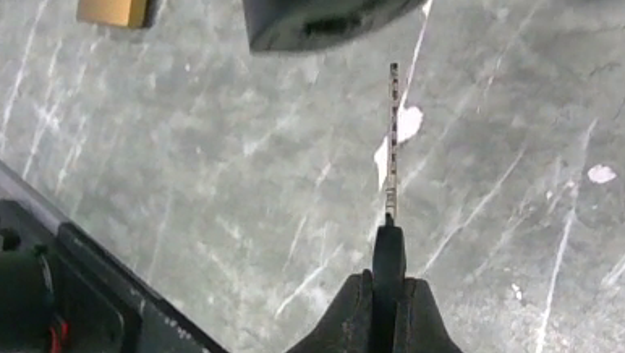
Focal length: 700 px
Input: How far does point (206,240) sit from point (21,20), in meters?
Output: 0.285m.
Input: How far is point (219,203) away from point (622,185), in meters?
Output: 0.202m.
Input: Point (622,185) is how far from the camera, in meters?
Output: 0.193m.
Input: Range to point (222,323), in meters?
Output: 0.338m.
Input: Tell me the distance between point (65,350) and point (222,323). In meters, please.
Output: 0.146m.
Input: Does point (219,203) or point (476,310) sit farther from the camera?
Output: Point (219,203).
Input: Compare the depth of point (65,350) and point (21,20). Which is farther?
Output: Point (21,20).
